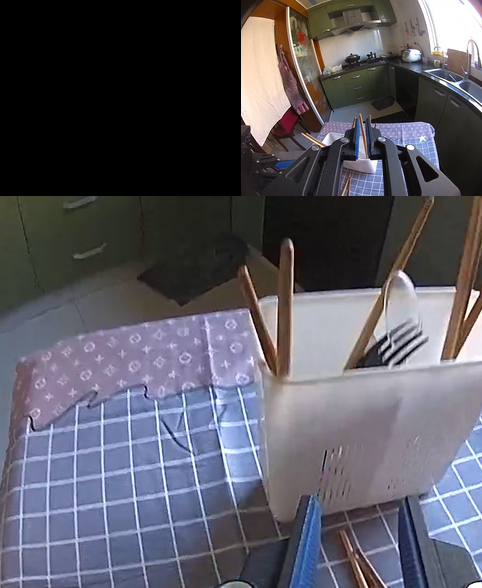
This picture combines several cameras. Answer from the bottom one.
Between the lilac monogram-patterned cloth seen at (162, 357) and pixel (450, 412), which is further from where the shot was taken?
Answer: lilac monogram-patterned cloth seen at (162, 357)
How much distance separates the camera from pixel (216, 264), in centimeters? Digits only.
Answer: 184.8
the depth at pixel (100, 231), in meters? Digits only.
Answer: 1.604
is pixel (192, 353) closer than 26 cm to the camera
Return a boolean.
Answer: false
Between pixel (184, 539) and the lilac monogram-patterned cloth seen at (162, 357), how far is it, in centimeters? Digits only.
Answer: 19.5
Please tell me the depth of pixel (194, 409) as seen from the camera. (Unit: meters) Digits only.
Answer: 0.394
